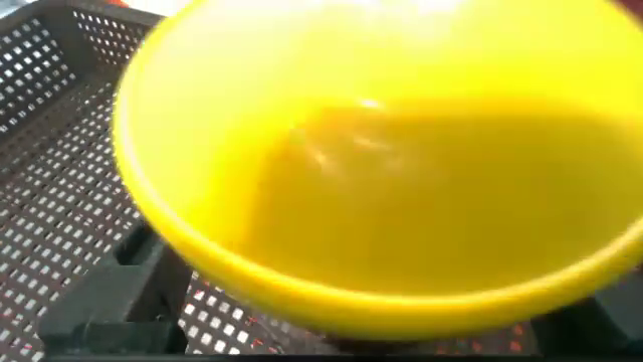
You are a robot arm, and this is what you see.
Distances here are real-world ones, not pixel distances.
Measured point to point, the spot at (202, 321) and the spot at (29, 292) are 15.3 cm apart.
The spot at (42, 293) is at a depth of 25.9 cm.
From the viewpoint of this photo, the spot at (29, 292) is 25.9 cm away.
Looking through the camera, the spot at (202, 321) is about 22.5 cm away.
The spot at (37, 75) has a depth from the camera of 33.5 cm.
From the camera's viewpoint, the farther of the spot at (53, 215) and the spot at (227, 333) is the spot at (53, 215).
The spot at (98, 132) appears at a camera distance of 33.2 cm.
